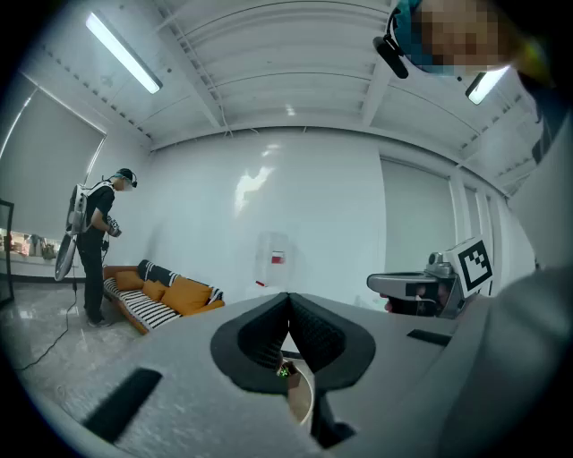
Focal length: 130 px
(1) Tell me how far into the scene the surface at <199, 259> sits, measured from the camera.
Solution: 141 cm
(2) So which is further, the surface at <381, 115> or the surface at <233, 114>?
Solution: the surface at <233, 114>
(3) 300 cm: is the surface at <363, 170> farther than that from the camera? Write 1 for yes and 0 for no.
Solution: 0
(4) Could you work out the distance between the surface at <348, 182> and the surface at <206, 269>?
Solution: 189 cm
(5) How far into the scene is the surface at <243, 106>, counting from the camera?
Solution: 139 cm
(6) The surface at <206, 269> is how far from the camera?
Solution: 138 cm
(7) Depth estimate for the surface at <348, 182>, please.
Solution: 139 cm
